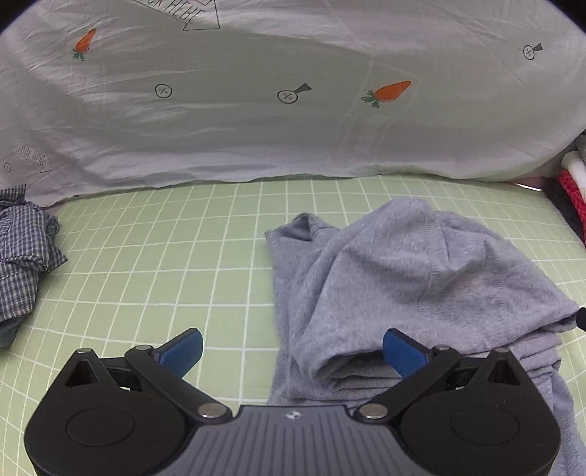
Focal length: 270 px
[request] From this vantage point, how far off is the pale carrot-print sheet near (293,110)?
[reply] 13.7 inches
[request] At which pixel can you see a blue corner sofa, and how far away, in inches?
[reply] This image doesn't seem to have a blue corner sofa in it.
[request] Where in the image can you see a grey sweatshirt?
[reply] (421,278)
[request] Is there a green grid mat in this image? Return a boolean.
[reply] true
